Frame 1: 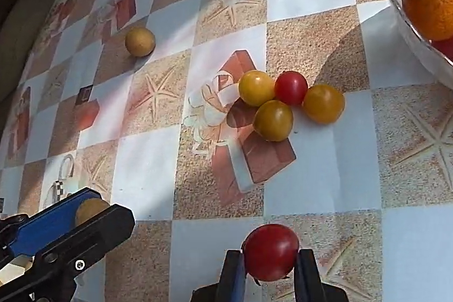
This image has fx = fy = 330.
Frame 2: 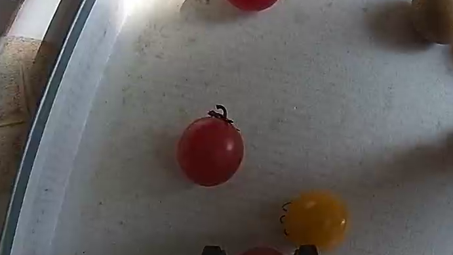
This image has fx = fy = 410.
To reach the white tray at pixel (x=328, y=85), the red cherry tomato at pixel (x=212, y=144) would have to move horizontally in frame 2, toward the right.
